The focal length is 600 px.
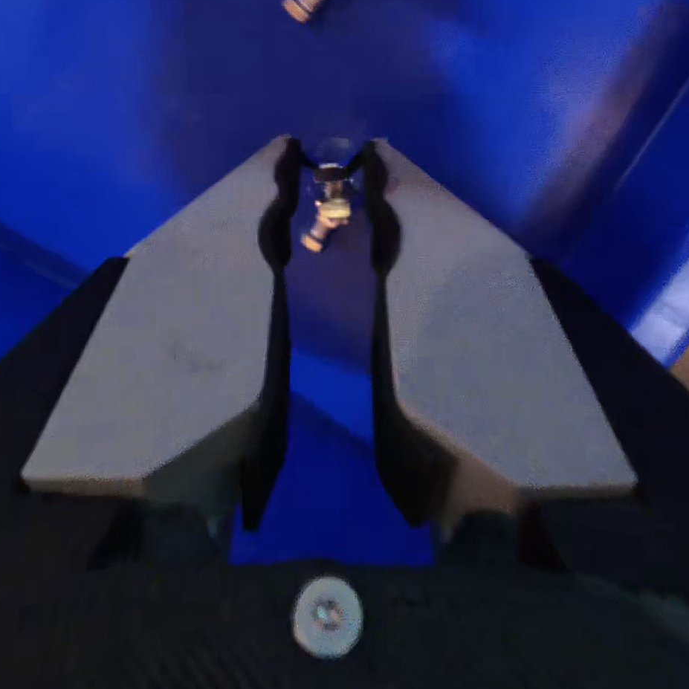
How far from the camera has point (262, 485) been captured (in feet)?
0.280

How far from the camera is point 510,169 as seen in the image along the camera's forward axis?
173 mm

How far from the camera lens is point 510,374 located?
0.080 m

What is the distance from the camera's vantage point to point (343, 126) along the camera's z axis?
178mm

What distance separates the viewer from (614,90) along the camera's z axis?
15.4 centimetres
